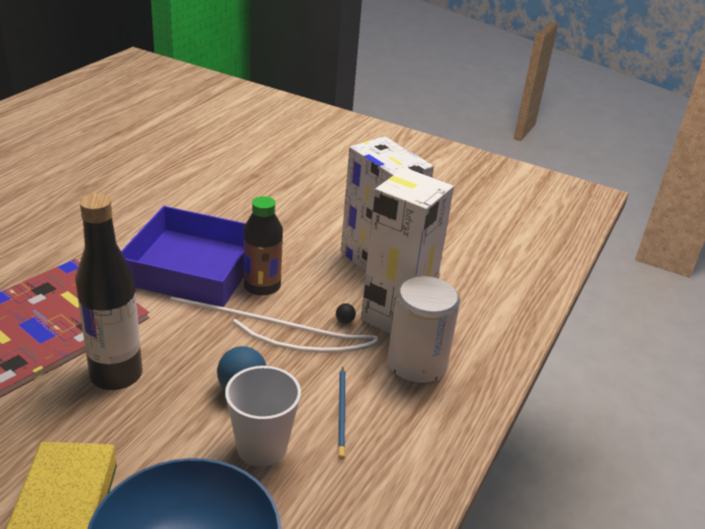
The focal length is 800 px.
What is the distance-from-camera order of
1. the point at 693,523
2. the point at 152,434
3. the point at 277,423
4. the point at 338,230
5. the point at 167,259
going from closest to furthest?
the point at 277,423
the point at 152,434
the point at 167,259
the point at 338,230
the point at 693,523

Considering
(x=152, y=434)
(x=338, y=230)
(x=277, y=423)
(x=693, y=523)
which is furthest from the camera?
(x=693, y=523)

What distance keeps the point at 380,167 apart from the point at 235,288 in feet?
0.833

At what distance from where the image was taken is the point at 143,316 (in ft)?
3.305

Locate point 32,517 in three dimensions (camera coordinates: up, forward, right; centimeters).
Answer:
(-22.9, 72.5, -29.0)

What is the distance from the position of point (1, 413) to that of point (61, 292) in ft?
0.672

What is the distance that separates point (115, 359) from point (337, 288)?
13.01 inches

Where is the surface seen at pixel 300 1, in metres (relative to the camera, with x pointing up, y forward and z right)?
(0.664, 2.018, -0.130)

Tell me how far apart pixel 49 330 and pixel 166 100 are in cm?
71.3

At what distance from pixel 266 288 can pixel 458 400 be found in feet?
0.986

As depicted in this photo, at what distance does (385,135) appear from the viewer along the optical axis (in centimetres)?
150.6

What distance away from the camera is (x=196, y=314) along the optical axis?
1030 millimetres

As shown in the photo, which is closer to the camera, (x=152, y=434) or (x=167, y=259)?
(x=152, y=434)

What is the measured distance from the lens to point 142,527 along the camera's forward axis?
0.751 metres

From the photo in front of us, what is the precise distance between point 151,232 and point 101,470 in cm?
43.5

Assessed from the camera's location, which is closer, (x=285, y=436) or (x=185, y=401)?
(x=285, y=436)

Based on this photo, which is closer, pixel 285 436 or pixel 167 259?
pixel 285 436

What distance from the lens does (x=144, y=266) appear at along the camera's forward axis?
1041 mm

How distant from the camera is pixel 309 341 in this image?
100.3 cm

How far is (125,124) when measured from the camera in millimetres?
1457

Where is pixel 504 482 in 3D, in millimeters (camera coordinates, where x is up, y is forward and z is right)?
(-451, 1654, 314)

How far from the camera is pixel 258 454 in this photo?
2.687 feet

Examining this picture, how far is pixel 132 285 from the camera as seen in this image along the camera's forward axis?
85.6 cm
